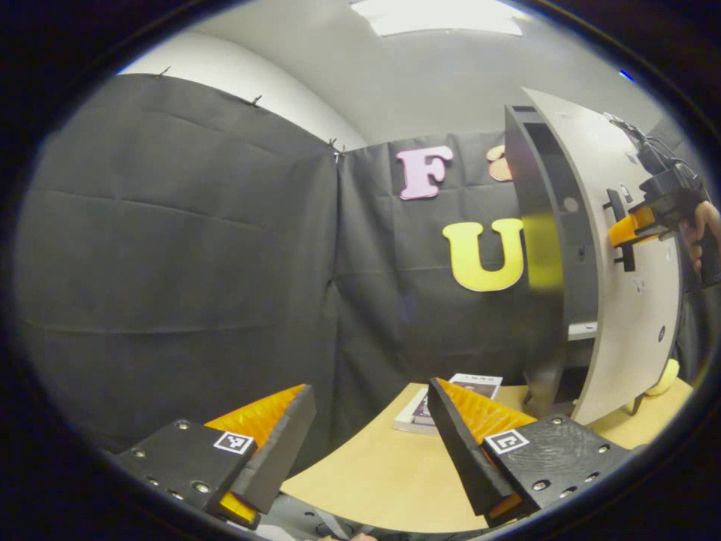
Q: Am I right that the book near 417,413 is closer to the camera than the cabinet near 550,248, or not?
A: No.
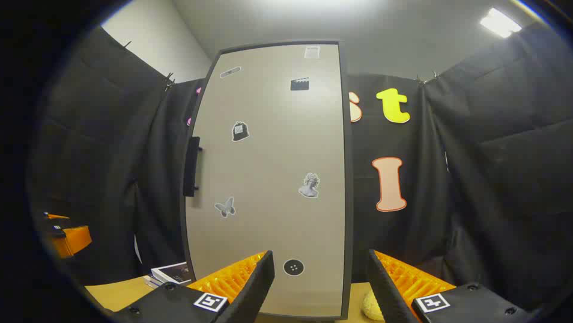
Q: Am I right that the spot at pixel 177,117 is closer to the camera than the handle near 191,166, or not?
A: No.
